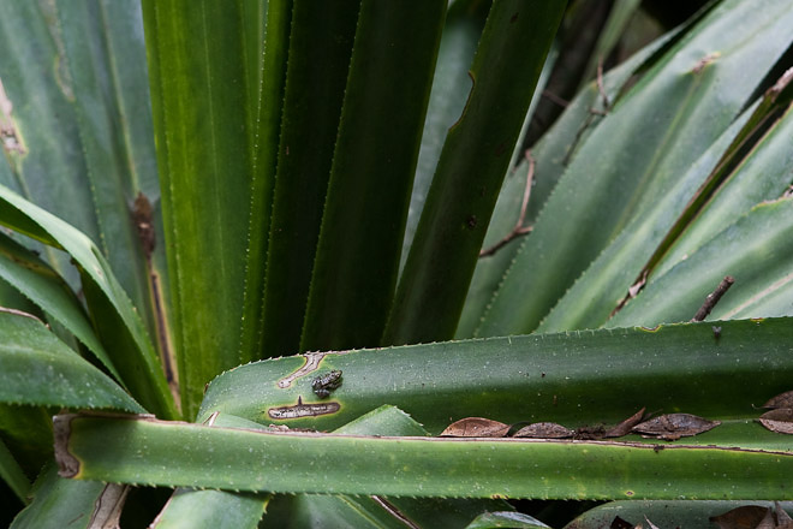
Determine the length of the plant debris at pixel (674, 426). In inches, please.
~2.0 inches
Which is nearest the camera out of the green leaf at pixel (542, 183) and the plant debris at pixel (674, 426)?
the plant debris
